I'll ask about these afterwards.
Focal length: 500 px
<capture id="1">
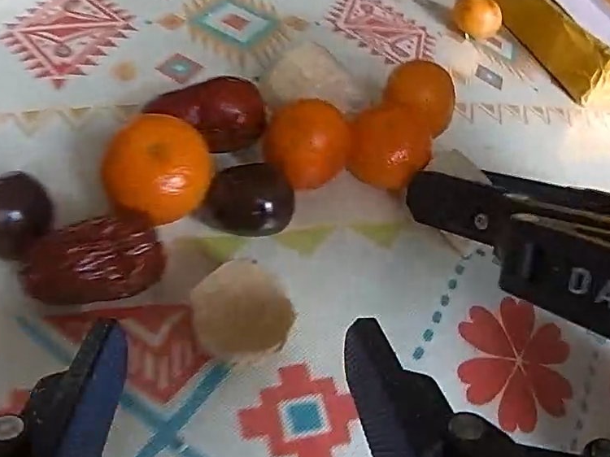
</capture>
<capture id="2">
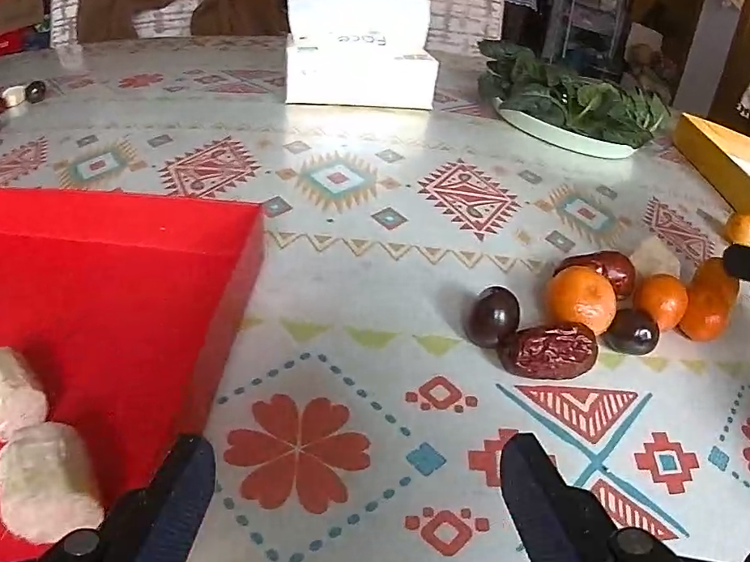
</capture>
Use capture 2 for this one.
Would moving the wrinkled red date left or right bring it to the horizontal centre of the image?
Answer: left
